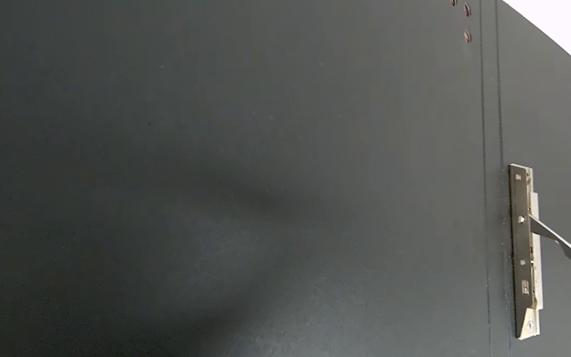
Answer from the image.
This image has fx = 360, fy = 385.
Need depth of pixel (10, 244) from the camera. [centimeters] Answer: 9.0 cm
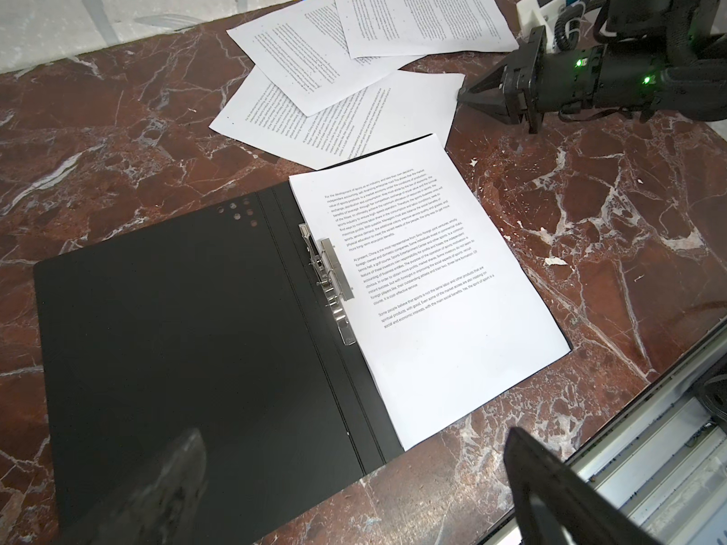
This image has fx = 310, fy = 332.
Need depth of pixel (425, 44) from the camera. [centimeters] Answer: 49.7 cm
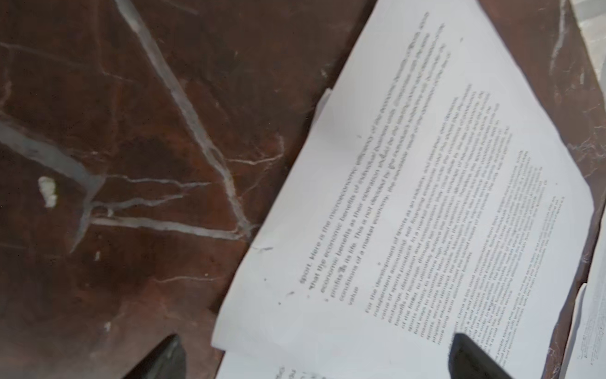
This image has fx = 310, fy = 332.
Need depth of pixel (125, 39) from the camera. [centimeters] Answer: 10.0 cm
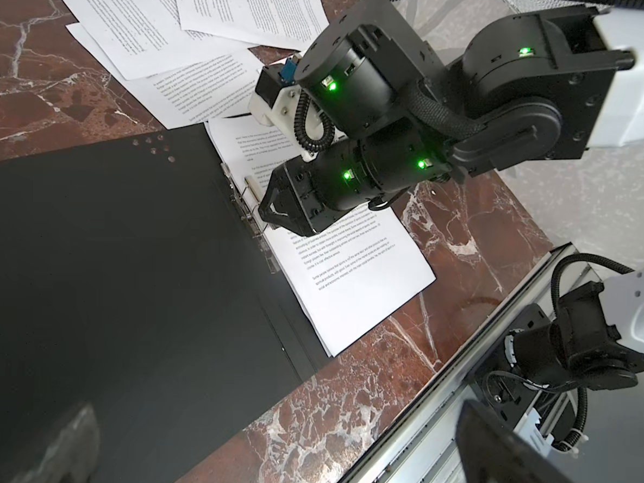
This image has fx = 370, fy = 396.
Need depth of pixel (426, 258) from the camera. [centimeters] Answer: 53.8 cm
